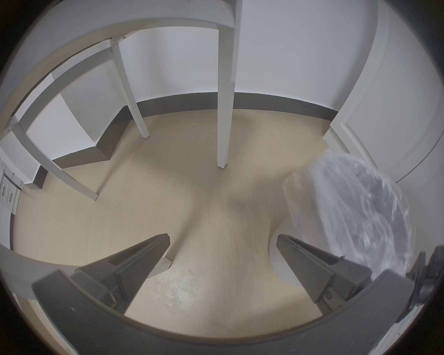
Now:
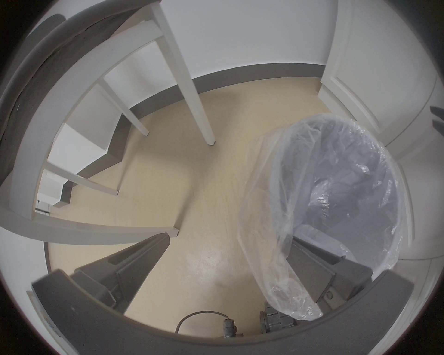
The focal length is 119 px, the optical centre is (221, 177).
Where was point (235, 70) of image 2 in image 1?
[253, 96]
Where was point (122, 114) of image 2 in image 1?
[125, 106]
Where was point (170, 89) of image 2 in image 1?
[185, 95]
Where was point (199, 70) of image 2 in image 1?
hidden
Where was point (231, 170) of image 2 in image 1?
[241, 200]
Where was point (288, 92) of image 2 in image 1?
[298, 129]
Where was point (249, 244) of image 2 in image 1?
[255, 283]
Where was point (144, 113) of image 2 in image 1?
[148, 113]
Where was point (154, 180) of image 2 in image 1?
[146, 194]
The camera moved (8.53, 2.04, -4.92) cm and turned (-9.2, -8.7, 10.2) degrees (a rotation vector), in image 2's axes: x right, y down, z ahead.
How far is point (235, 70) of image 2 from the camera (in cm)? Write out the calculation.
Match in image 1: (253, 96)
Lens distortion: too large to triangulate
Depth: about 47.7 cm
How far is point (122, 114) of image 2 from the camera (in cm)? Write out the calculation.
Match in image 1: (125, 106)
Lens distortion: too large to triangulate
Depth: about 52.2 cm
